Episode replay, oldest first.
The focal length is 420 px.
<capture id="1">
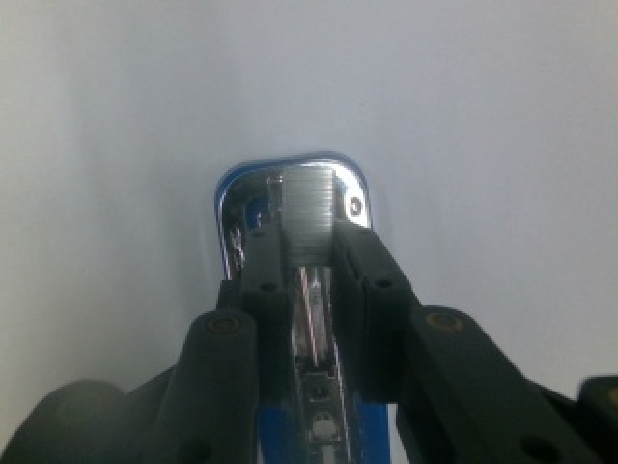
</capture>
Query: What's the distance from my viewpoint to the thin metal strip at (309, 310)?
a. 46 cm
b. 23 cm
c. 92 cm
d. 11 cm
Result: d
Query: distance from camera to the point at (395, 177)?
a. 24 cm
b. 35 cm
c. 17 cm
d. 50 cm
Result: c
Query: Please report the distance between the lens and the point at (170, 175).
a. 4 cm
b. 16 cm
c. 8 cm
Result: b
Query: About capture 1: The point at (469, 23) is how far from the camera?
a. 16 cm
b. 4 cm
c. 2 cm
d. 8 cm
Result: a
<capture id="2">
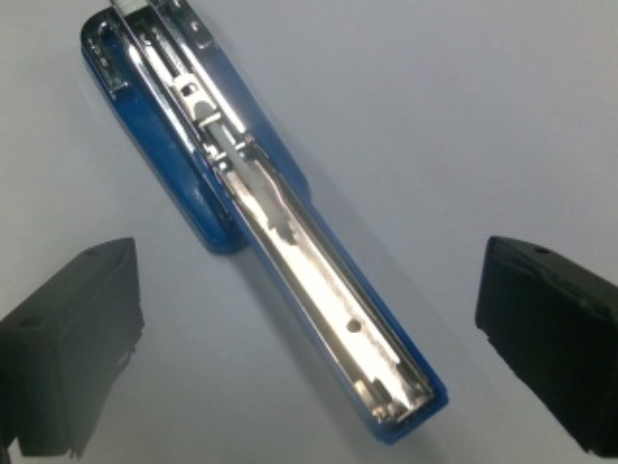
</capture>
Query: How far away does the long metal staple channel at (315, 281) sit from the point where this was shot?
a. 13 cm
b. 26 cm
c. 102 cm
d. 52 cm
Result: a
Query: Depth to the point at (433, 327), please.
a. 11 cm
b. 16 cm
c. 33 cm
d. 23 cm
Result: b
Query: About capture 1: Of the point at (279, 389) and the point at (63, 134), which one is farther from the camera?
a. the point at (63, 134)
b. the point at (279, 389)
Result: a
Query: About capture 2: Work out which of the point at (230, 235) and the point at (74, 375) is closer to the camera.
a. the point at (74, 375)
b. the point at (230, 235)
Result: a
